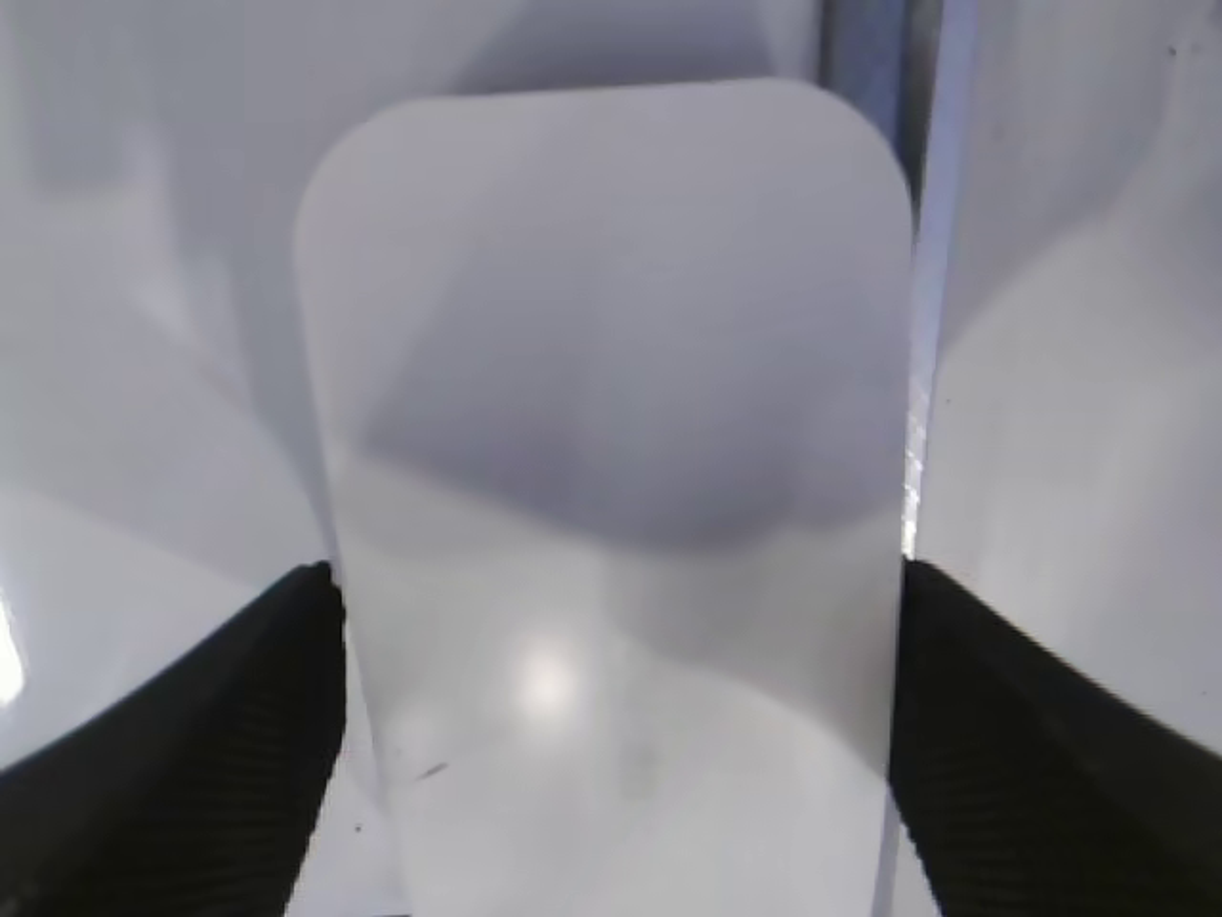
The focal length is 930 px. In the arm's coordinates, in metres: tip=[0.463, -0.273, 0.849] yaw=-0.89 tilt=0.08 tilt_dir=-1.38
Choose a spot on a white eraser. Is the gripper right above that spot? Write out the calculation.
White eraser: pixel (611, 480)
Going straight down, the gripper lands at: (606, 620)
Gap right in the image ≈ -0.001 m
Gap up in the image ≈ 0.028 m
Image right, in the arm's axes = (cos(yaw), sin(yaw)) = (cos(-0.89), sin(-0.89)) = (0.629, -0.777)
Image up, in the arm's axes = (-sin(yaw), cos(yaw)) = (0.777, 0.629)
Move = gap right · image right + gap up · image up = -0.001 · (0.629, -0.777) + 0.028 · (0.777, 0.629) = (0.021, 0.018) m
Goal = tip + move = (0.463, -0.273) + (0.021, 0.018) = (0.484, -0.255) m
Distance to move = √(0.021² + 0.018²) = 0.028 m
Lined up (within 0.02 m)? 0.028 ≥ 0.02, so no
